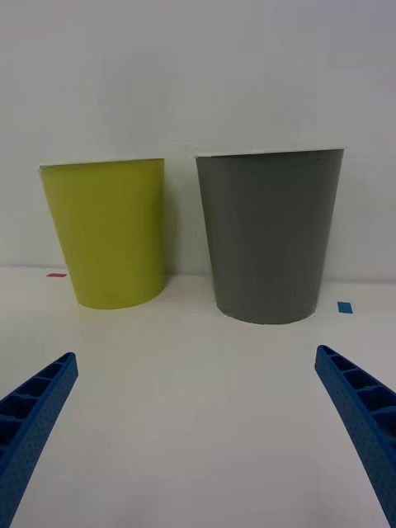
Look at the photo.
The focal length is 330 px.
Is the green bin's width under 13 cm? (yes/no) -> No.
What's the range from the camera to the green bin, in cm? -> ~47.4 cm.
